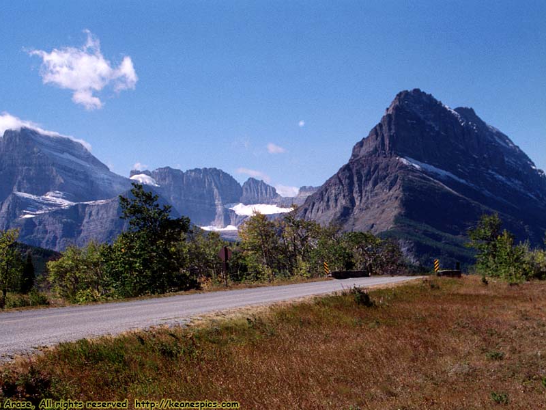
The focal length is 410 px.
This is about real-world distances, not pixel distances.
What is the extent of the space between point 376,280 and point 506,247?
2092 cm

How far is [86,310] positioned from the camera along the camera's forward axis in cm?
1675

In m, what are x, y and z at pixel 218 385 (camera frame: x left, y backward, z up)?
(1.29, -9.49, -4.22)

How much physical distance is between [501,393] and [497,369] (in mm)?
2332

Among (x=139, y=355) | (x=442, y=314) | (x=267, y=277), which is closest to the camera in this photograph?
(x=139, y=355)

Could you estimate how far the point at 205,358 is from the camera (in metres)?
10.9

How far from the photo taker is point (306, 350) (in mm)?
12386

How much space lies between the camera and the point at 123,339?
10.7 meters

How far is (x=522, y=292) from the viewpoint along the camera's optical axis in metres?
29.8

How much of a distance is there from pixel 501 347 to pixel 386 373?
5657mm

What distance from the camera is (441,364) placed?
478 inches

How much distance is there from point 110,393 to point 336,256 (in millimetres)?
66081

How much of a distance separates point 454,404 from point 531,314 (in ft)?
49.0

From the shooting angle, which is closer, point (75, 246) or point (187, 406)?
point (187, 406)

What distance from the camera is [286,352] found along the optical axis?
12.1 m

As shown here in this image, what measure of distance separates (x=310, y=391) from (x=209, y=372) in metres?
2.56

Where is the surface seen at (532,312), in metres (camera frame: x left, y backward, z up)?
(-13.37, -21.05, -5.55)

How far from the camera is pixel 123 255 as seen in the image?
3684cm

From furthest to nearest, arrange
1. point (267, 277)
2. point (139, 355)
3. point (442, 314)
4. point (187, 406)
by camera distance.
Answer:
point (267, 277), point (442, 314), point (139, 355), point (187, 406)

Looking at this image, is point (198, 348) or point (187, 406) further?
point (198, 348)

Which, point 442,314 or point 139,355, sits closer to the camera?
point 139,355

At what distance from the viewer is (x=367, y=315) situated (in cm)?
1847

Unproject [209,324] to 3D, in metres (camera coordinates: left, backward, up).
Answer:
(2.04, -13.09, -3.88)
